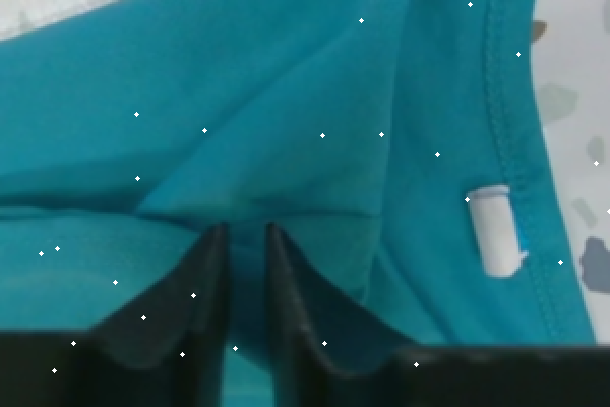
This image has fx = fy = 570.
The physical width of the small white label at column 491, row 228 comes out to 12 millimetres.
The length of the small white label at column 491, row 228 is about 27 millimetres.
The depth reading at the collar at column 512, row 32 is 157 millimetres.
